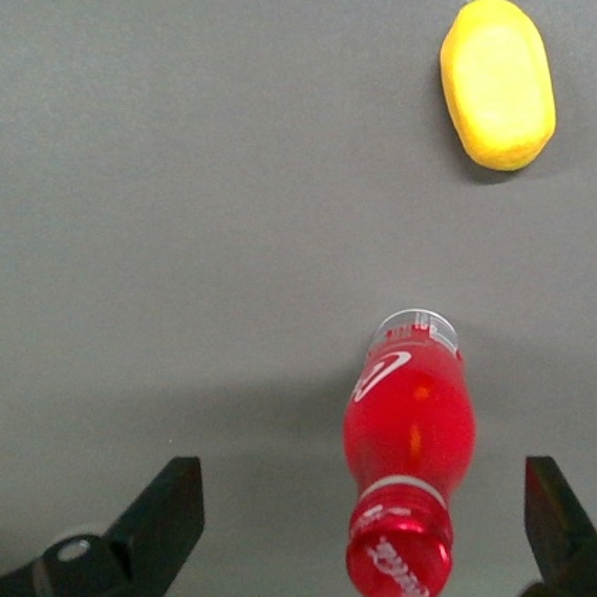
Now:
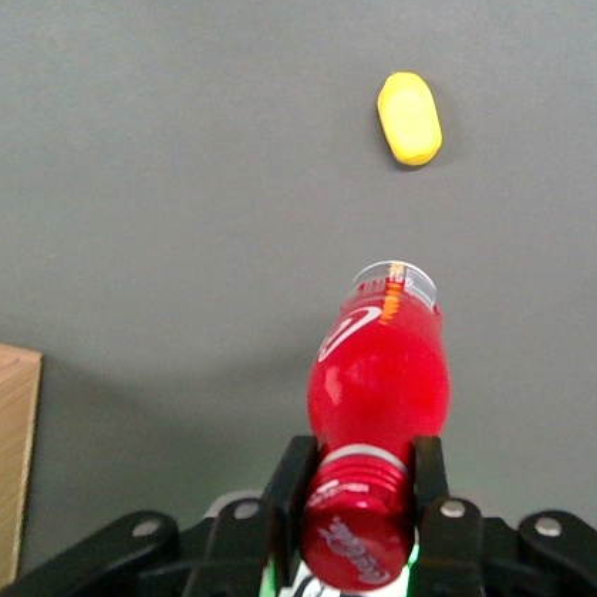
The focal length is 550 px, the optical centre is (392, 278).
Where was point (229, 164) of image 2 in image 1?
[182, 165]
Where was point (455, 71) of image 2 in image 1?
[580, 8]
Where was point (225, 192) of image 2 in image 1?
[173, 213]
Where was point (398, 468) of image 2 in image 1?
moved
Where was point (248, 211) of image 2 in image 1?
[211, 246]
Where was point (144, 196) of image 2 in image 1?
[39, 218]
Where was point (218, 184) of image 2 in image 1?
[162, 199]
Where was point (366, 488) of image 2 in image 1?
moved
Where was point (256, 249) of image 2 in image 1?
[224, 312]
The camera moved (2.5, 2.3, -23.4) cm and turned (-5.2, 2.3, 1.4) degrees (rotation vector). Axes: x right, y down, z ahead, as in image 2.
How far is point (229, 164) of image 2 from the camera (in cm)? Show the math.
In image 1: (182, 165)
Lens distortion: small
With the camera's turn undone = (182, 165) rotated by (5.2, -2.3, -1.4) degrees = (148, 115)
Parallax in x = 148 - 229 = -81 px
Pixels from centre = 148 - 392 = -244 px
Depth = (focal length * move right - pixels from centre * move ahead) / parallax = (550 * 2.5 - (-244) * (-23.4)) / (-81) = (1375 - 5709.6) / (-81) = -4334.6 / (-81) = 53.5 cm
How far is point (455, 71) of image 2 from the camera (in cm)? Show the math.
In image 1: (580, 8)
Lens distortion: small
With the camera's turn undone = (580, 8) rotated by (5.2, -2.3, -1.4) degrees = (557, -57)
Parallax in y = -57 - 71 = -128 px
Pixels from centre = -57 - 278 = -335 px
Depth = (focal length * move down - pixels from centre * move ahead) / parallax = (550 * 2.3 - (-335) * (-23.4)) / (-128) = (1265 - 7839) / (-128) = -6574 / (-128) = 51.4 cm
